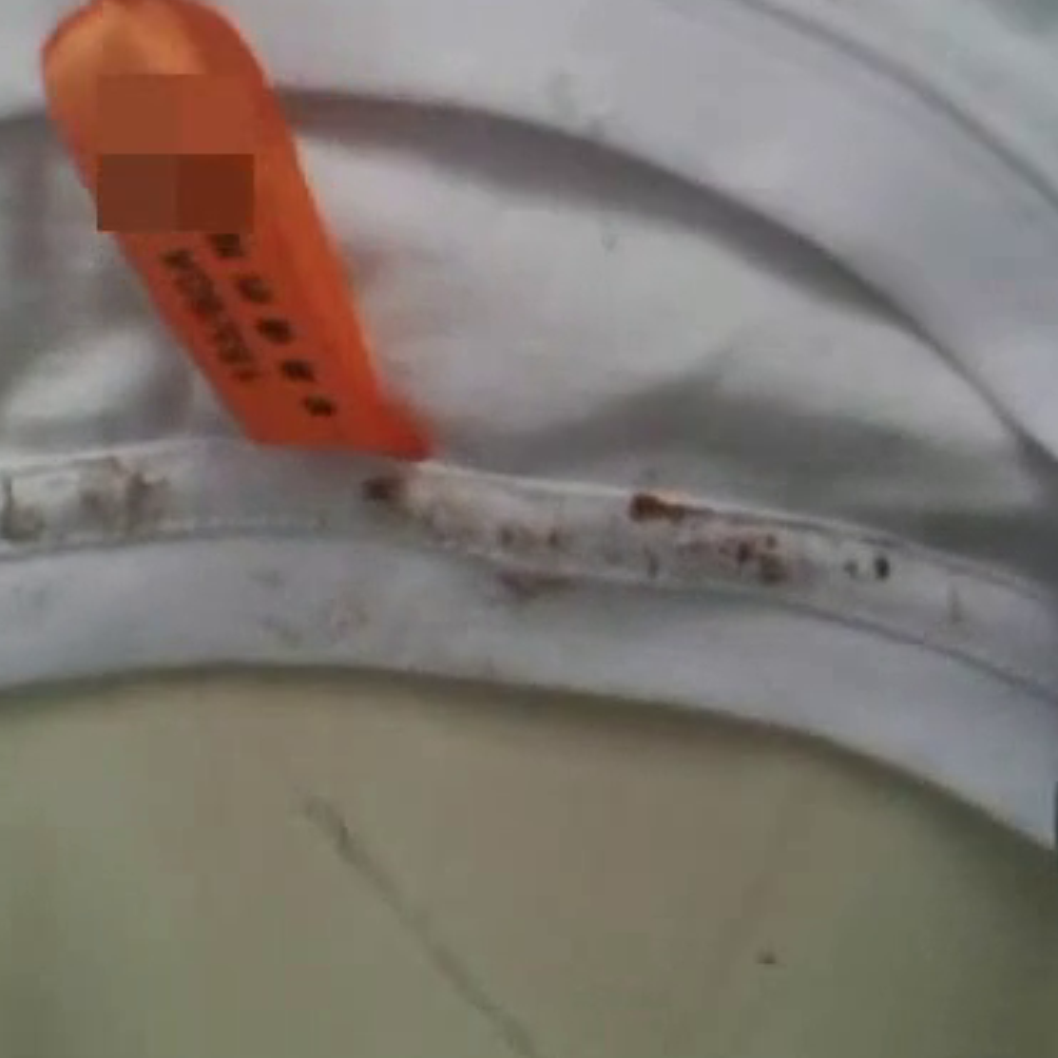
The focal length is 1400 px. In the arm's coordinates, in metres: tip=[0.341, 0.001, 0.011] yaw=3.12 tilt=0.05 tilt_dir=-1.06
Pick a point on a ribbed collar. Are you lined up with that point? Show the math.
Ribbed collar: at (543, 588)
Spot straight below the gripper: (531, 546)
Error right in the image ≈ 0.001 m
Error up in the image ≈ -0.005 m
Image right, in the arm's axes = (cos(yaw), sin(yaw)) = (cos(3.12), sin(3.12)) = (-1.000, 0.022)
Image up, in the arm's axes = (-sin(yaw), cos(yaw)) = (-0.022, -1.000)
Move = error right × image right + error up × image up = 0.001 × (-1.000, 0.022) + (-0.005) × (-0.022, -1.000) = (-0.001, 0.005) m
Target = tip + move = (0.341, 0.001) + (-0.001, 0.005) = (0.340, 0.006) m
Distance to move = √((-0.001)² + 0.005²) = 0.005 m
Lined up (within 0.02 m)? 0.005 < 0.02, so yes
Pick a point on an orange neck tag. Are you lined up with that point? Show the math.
Orange neck tag: at (212, 215)
Spot straight below the gripper: (531, 546)
Error right in the image ≈ -0.030 m
Error up in the image ≈ 0.039 m
Image right, in the arm's axes = (cos(yaw), sin(yaw)) = (cos(3.12), sin(3.12)) = (-1.000, 0.022)
Image up, in the arm's axes = (-sin(yaw), cos(yaw)) = (-0.022, -1.000)
Move = error right × image right + error up × image up = -0.030 × (-1.000, 0.022) + 0.039 × (-0.022, -1.000) = (0.029, -0.040) m
Target = tip + move = (0.341, 0.001) + (0.029, -0.040) = (0.370, -0.039) m
Distance to move = √(0.029² + (-0.040)²) = 0.049 m
Lined up (within 0.02 m)? 0.049 ≥ 0.02, so no
